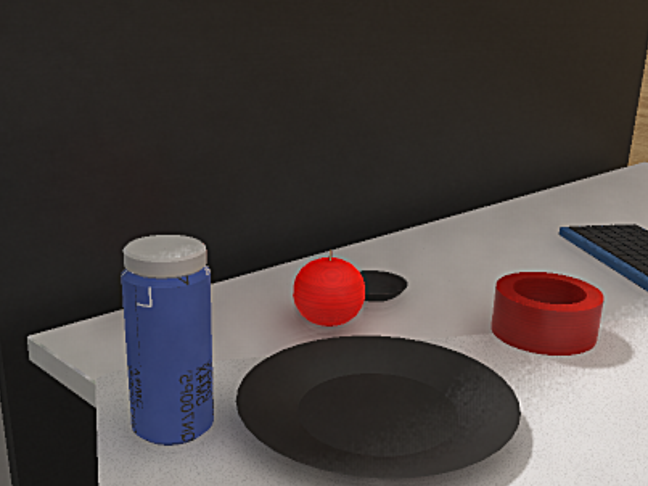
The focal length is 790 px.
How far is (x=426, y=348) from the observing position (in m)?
0.73

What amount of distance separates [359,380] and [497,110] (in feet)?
2.48

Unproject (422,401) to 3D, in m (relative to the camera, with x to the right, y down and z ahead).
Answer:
(0.084, 0.135, 0.663)

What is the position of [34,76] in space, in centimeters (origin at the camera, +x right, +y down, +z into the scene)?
(-26.9, -15.5, 76.9)

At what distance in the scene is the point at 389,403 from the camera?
0.66 meters

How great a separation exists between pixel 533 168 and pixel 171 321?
1030 mm

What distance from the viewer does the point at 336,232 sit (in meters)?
1.11

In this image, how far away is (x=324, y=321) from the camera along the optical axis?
79.5 centimetres

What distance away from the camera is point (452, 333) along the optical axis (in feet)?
2.65

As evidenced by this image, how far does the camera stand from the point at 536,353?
765 millimetres

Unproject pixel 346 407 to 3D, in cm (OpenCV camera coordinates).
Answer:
(1.9, 13.7, 65.0)

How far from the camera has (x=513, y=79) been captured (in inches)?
52.23

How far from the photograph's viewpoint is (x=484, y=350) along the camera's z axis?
0.77 meters

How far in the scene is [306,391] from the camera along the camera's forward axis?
0.67 meters

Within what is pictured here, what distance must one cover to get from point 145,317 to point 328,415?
0.17 meters
